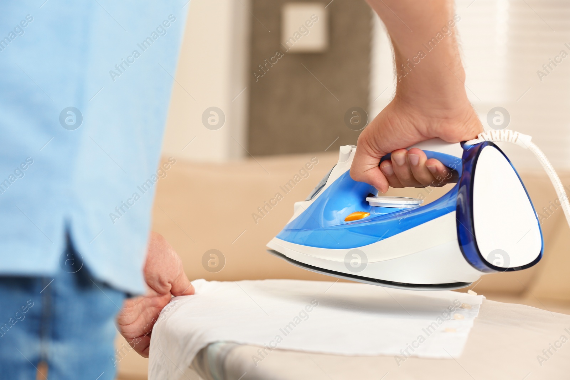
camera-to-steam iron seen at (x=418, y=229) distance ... 24.9 in.
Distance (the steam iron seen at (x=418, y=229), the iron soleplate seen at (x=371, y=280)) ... 2.9 in.
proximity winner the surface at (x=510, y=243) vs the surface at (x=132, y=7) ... The surface at (x=132, y=7).
